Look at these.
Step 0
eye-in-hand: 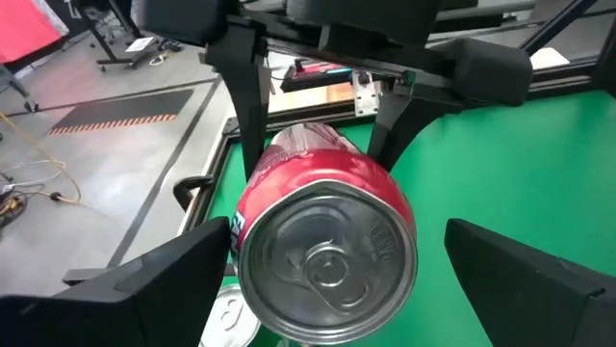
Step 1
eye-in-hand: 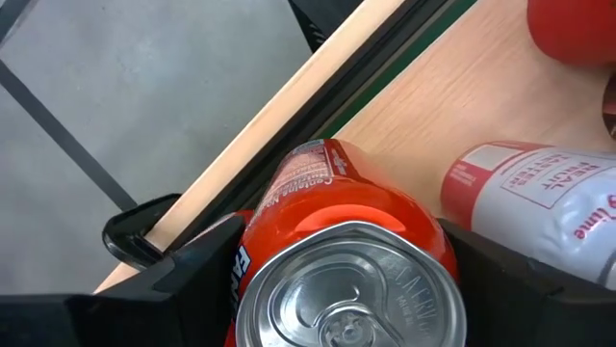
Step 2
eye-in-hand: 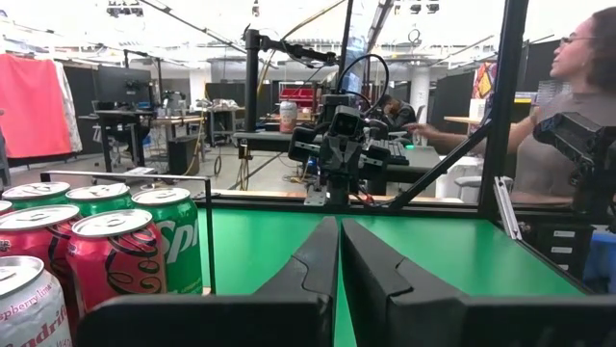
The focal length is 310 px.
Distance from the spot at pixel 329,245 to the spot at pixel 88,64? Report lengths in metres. 6.18 meters
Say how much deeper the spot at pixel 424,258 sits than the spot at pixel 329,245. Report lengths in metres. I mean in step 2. 0.46 meters
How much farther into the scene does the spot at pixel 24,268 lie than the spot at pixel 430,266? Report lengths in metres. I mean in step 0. 1.36 meters
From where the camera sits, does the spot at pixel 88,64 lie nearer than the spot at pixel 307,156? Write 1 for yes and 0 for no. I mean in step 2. 0
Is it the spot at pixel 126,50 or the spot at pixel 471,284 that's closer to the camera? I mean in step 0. The spot at pixel 471,284
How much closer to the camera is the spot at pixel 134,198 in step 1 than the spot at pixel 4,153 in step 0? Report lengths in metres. 1.55 meters
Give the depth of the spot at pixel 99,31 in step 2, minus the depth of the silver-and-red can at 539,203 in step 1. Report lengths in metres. 4.65 meters
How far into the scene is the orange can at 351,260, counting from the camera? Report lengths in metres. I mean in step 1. 0.07 meters
